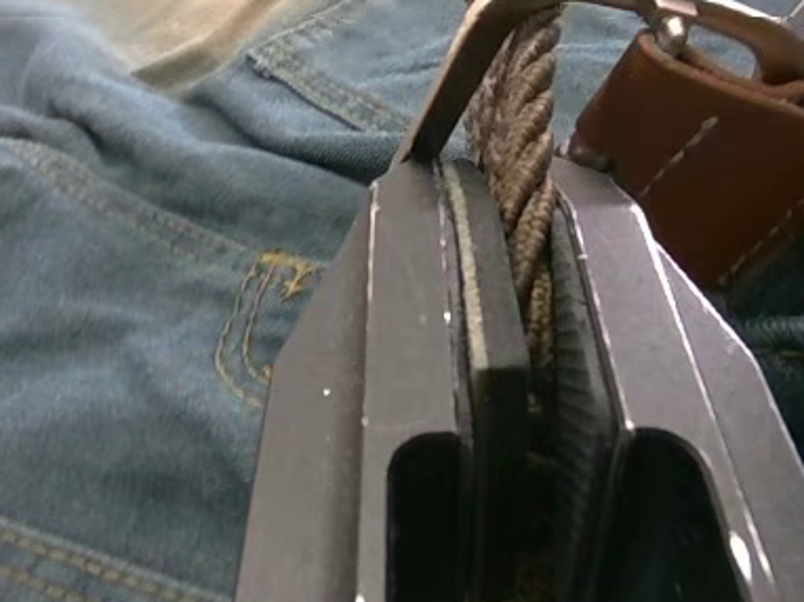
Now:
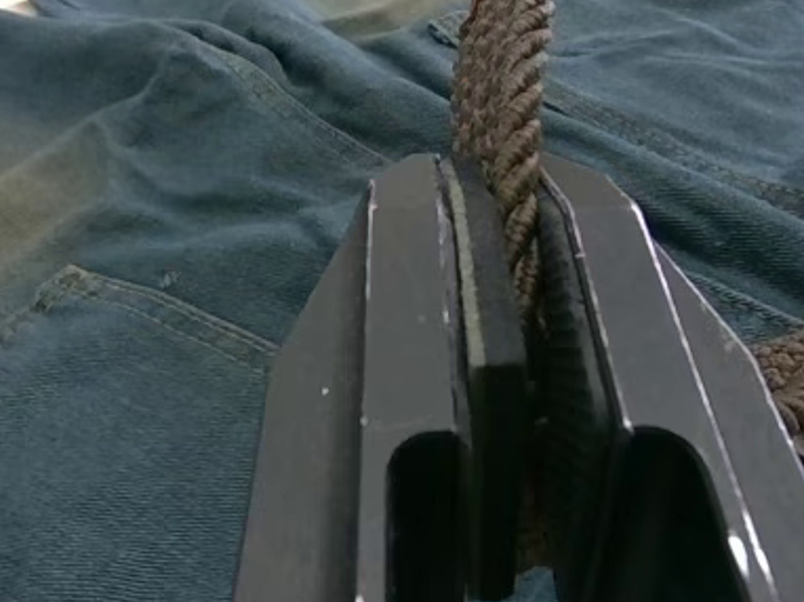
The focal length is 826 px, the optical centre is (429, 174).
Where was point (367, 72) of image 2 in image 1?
[186, 134]
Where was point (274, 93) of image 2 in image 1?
[84, 181]
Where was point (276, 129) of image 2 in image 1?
[91, 234]
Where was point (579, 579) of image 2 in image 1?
on the gripper
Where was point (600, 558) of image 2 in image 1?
on the gripper
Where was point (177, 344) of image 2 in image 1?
out of view
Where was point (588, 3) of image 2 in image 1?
out of view
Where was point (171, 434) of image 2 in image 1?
out of view
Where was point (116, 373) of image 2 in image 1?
out of view
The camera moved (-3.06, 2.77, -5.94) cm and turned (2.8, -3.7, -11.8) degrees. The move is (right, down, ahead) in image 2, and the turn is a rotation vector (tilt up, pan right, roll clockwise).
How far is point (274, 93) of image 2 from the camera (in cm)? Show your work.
Match in image 1: (84, 181)
Lens distortion: small
Corrected for the turn = (84, 181) rotated by (-2.8, 3.7, 11.8) degrees = (146, 157)
Parallax in x = 146 - 274 = -128 px
Pixels from centre = 146 - 429 = -283 px
Depth = (focal length * move right - pixels from centre * move ahead) / parallax = (826 * (-3.06) - (-283) * (-5.94)) / (-128) = (-2527.56 - 1681.02) / (-128) = -4208.58 / (-128) = 32.9 cm
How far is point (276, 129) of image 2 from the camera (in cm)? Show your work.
Match in image 1: (91, 234)
Lens distortion: small
Corrected for the turn = (91, 234) rotated by (-2.8, 3.7, 11.8) degrees = (142, 209)
Parallax in x = 142 - 276 = -134 px
Pixels from centre = 142 - 429 = -287 px
Depth = (focal length * move right - pixels from centre * move ahead) / parallax = (826 * (-3.06) - (-287) * (-5.94)) / (-134) = (-2527.56 - 1704.78) / (-134) = -4232.34 / (-134) = 31.6 cm
